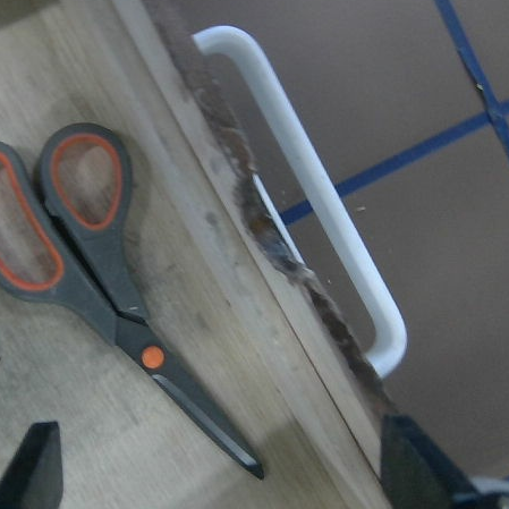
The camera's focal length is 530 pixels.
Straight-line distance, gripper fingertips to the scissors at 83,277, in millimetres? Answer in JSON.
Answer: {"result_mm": 95}
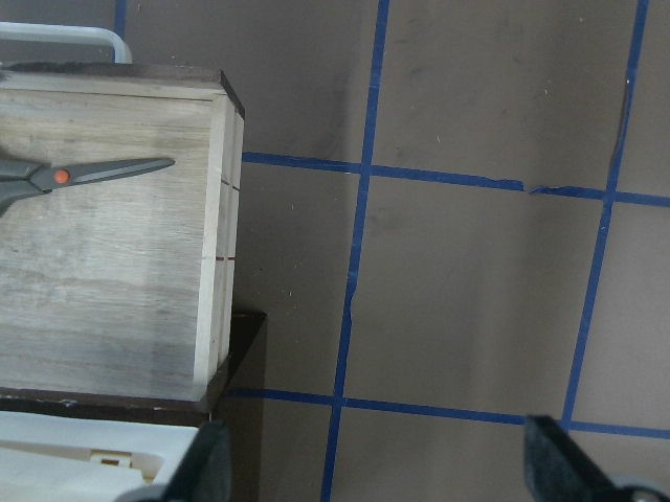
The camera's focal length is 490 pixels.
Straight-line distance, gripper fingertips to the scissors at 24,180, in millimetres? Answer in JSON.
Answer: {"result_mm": 333}
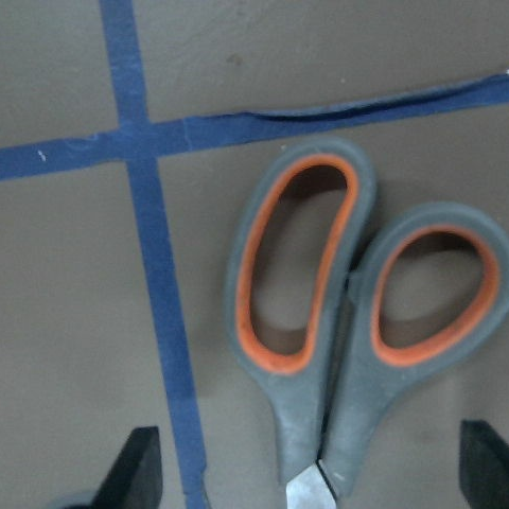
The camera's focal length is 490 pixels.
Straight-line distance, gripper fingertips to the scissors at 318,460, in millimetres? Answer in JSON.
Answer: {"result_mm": 10}
